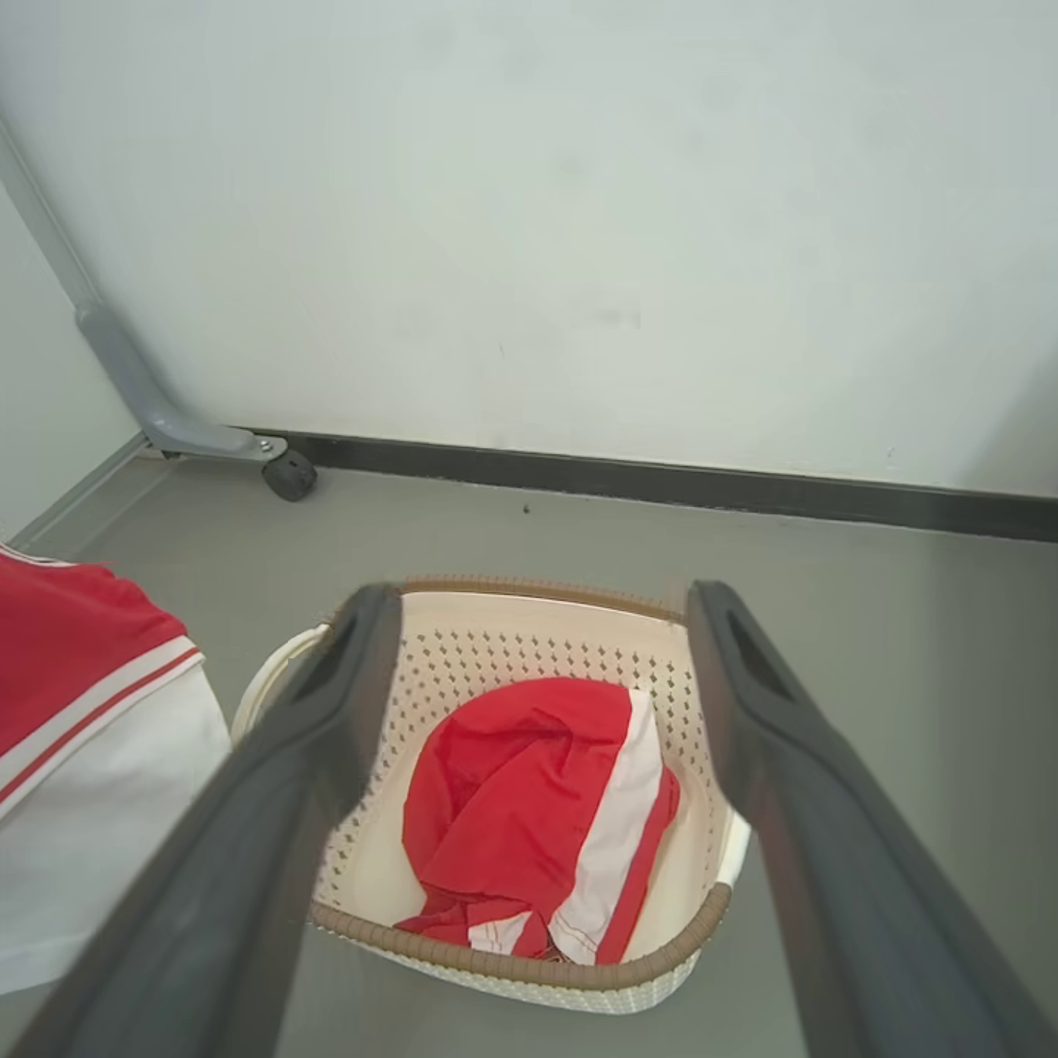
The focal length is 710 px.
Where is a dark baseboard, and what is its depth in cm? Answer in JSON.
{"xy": [729, 490], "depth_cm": 70.1}
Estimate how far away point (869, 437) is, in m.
0.619
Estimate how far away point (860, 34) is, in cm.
42.7
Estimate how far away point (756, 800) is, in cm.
8.1
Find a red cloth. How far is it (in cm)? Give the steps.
Pixel: (541, 795)
Endpoints: (409, 795), (662, 834)
Size in the image = sqrt((662 - 409)^2 + (834 - 795)^2) = 256 px
True size ≈ 18.6 cm
Depth = focal length * true size / size in the image = 710 * 18.6 / 256 = 51.6 cm
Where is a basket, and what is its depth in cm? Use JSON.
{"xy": [494, 634], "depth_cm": 51.8}
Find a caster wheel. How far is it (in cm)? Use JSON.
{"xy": [285, 472], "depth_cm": 81.0}
